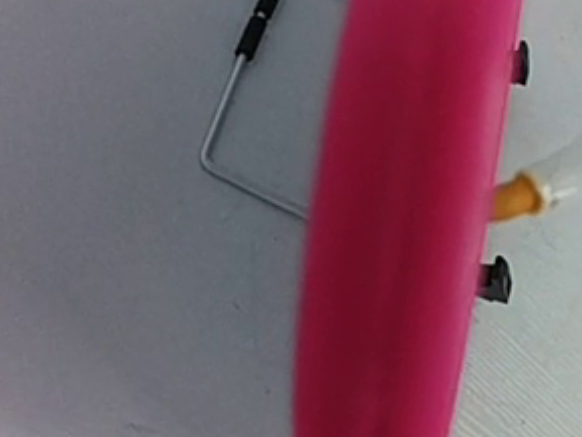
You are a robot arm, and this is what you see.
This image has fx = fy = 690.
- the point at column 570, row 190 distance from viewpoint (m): 0.064
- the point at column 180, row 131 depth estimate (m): 0.337
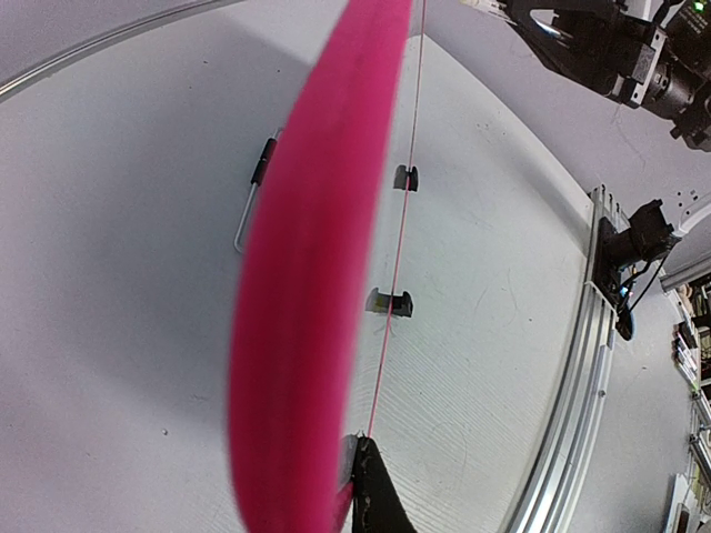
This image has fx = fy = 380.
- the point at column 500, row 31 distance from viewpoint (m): 0.608
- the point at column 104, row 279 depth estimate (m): 0.258
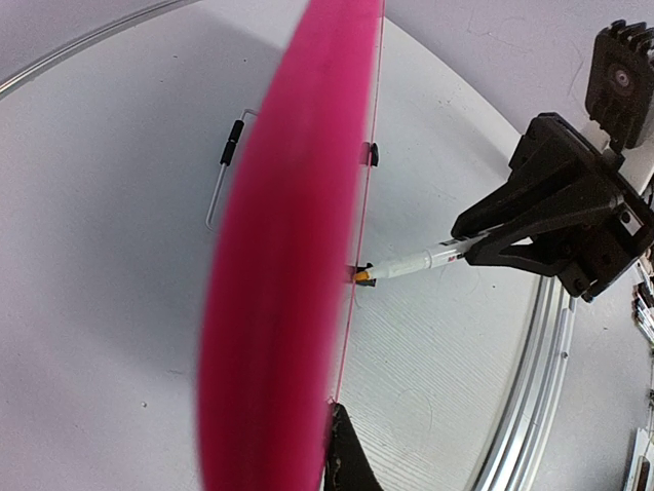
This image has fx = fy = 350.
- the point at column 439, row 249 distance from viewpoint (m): 0.154
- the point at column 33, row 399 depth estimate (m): 0.192
